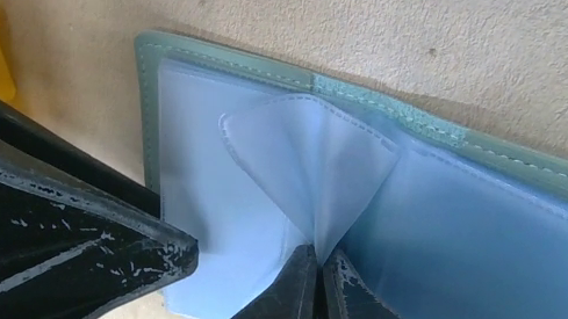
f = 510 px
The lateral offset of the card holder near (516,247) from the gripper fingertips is 5cm to the right.
